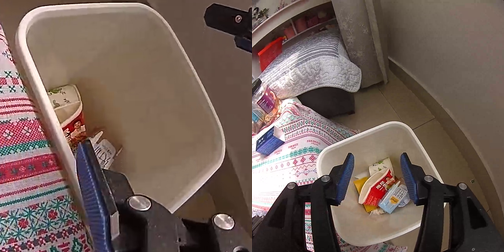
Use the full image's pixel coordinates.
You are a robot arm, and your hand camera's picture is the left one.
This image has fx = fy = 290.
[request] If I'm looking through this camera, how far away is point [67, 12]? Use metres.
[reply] 0.262 m
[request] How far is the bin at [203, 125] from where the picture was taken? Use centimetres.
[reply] 36.9 cm
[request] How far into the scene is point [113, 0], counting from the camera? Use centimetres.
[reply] 73.9 cm
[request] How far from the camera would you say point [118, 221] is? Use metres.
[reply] 0.085 m
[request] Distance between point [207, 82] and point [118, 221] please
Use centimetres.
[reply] 62.3 cm
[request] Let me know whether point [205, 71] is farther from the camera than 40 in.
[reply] No
